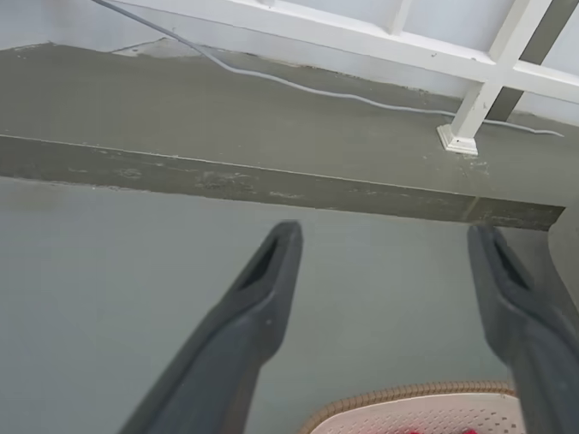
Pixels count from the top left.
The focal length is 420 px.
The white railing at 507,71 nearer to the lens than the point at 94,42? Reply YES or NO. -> YES.
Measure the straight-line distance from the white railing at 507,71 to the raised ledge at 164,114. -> Approx. 22.5 inches.
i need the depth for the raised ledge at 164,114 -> Approx. 27.4 inches.
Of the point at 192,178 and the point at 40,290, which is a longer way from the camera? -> The point at 192,178.
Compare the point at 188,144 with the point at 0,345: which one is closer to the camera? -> The point at 0,345.
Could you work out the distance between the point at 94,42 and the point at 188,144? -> Approx. 11.9 inches.
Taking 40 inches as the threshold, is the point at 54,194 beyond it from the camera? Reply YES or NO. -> NO.
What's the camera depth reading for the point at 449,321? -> Approx. 23.9 inches.
